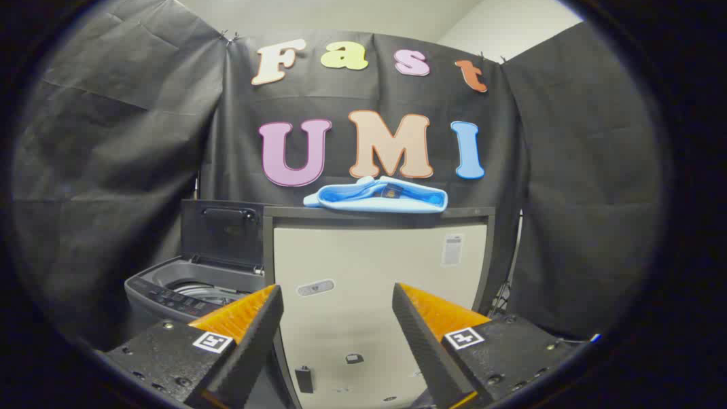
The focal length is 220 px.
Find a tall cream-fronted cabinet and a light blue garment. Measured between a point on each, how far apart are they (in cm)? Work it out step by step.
Tall cream-fronted cabinet: at (378, 295), depth ≈ 32.0 cm
Light blue garment: at (378, 196), depth ≈ 32.7 cm
Difference in the image plane ≈ 18.3 cm
Depth difference = 32.7 − 32.0 = 0.7 cm
Distance = √(difference in the image plane² + depth difference²) = √(18.3² + 0.7²) = 18.3 cm
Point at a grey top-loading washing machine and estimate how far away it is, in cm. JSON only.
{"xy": [187, 292], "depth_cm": 50.9}
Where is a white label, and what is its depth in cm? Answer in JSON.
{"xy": [452, 249], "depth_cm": 33.2}
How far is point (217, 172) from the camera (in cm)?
83.2
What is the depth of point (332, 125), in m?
0.864
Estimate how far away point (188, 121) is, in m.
0.691
